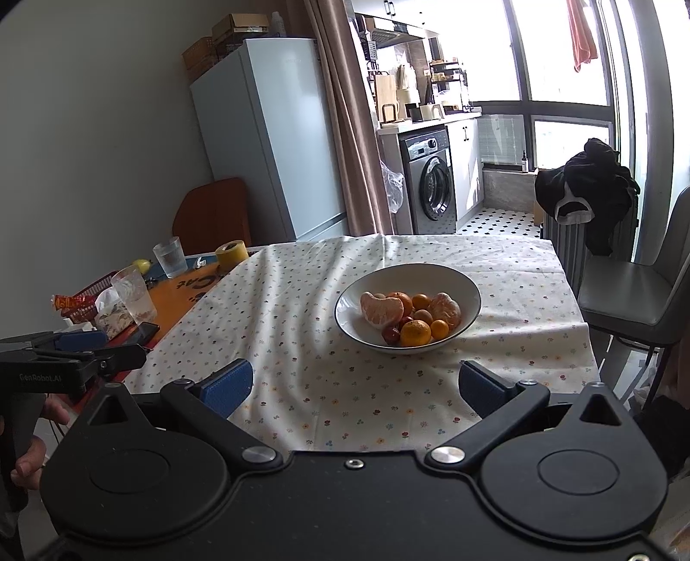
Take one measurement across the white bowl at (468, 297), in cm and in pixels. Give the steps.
True size ≈ 20.5 cm
Opposite edges: (335, 320), (480, 298)
Size in pixels = √((480 − 335)² + (320 − 298)²) = 147 px
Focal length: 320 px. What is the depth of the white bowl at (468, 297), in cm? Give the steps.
Distance from the camera = focal length × true size ÷ size in pixels = 320 × 20.5 ÷ 147 = 44.6 cm
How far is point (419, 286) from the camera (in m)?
0.513
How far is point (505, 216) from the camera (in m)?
2.564
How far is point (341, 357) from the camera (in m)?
0.427
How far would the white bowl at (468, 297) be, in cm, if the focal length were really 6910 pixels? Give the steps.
Distance from the camera = focal length × true size ÷ size in pixels = 6910 × 20.5 ÷ 147 = 963.6 cm
